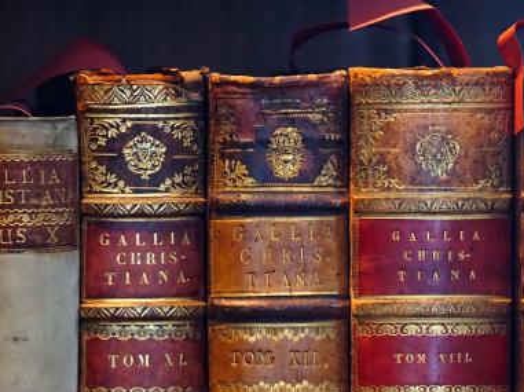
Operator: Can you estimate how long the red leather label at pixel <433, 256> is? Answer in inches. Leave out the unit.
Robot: 3.2
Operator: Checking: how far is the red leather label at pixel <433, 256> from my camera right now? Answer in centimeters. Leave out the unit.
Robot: 79.7
